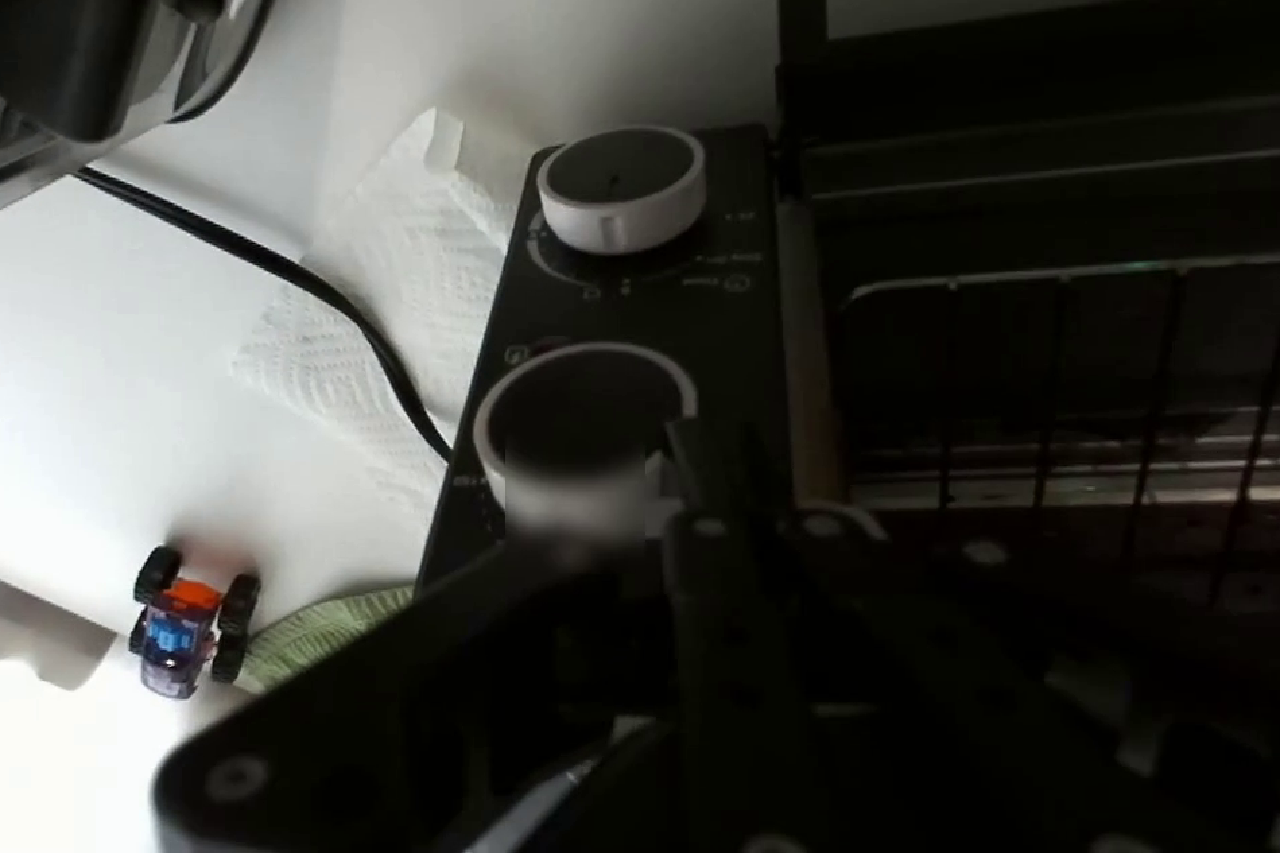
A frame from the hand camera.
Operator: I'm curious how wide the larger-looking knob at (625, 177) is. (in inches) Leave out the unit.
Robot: 1.6
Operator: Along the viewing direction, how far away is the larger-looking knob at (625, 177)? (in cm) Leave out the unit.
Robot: 24.2
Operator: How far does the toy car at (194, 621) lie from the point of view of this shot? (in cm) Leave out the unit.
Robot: 43.5
